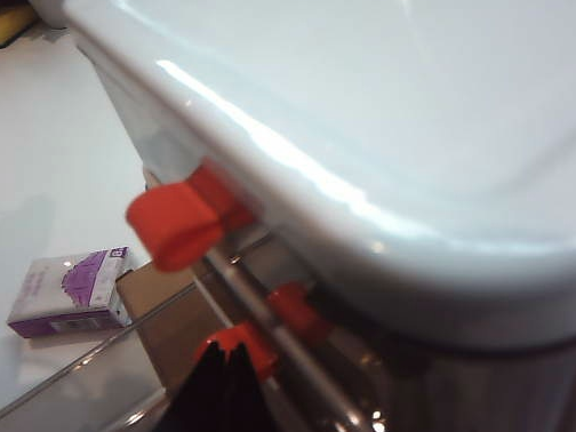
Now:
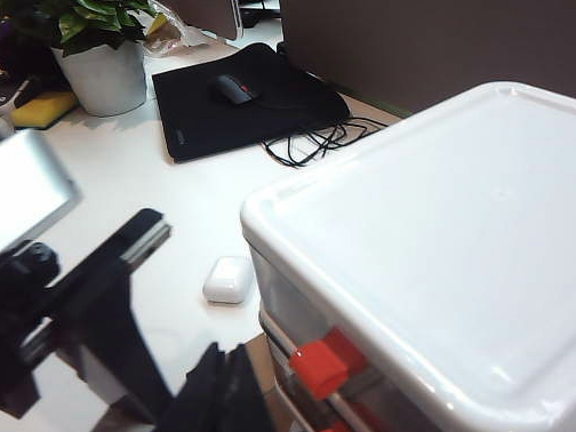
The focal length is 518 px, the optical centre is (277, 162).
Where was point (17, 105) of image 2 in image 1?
out of view
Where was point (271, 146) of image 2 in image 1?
hidden
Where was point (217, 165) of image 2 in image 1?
hidden
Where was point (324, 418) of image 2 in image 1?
[237, 309]
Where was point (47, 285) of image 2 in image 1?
moved
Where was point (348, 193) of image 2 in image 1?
out of view
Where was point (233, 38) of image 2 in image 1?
out of view
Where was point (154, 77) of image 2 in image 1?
out of view
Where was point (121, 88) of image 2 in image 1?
out of view
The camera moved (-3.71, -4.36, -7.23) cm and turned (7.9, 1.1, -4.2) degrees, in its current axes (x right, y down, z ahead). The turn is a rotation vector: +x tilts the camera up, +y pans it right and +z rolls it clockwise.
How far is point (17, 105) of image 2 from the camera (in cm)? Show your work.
Same point in image 1: out of view, so can't triangulate
Depth ≈ 97.2 cm
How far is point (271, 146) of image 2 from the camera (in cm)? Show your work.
Same point in image 1: hidden, so can't triangulate
Depth ≈ 77.2 cm
